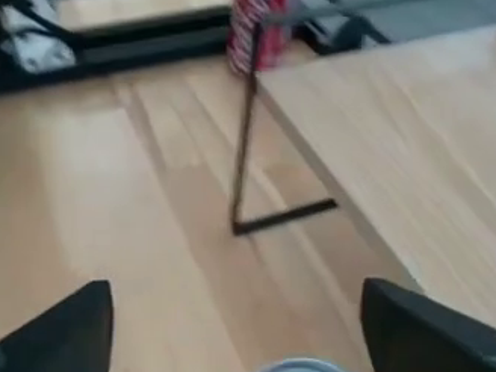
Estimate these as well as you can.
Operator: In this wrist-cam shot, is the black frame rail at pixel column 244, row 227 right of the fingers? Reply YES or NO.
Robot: YES
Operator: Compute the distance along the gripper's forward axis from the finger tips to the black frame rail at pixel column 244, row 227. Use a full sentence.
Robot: Looking down the gripper's axis, the fingertips are behind the black frame rail at pixel column 244, row 227 by 282 mm.
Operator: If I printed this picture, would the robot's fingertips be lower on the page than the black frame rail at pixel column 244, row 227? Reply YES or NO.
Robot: YES.
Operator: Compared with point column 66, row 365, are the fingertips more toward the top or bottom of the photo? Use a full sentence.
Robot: The fingertips are nearer the top of the photo than point column 66, row 365.
